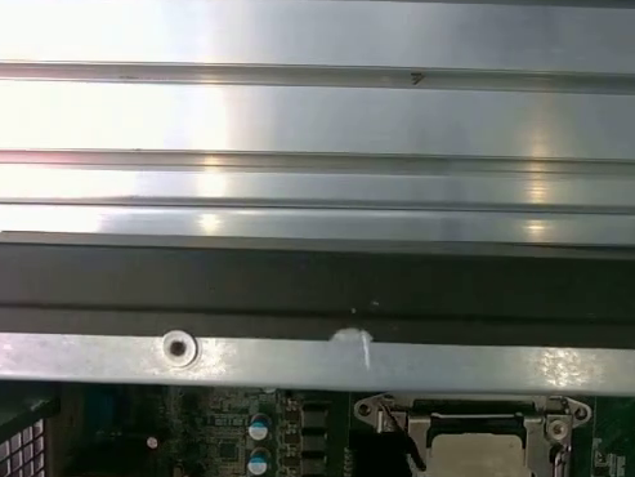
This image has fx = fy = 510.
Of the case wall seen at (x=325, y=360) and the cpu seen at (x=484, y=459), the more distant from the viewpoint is the cpu.
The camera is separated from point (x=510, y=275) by 0.066 m.
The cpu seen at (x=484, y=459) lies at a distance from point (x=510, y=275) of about 0.175 m.
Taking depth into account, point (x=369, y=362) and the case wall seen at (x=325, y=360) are 0.006 m apart.
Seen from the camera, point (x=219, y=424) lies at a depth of 0.223 m.
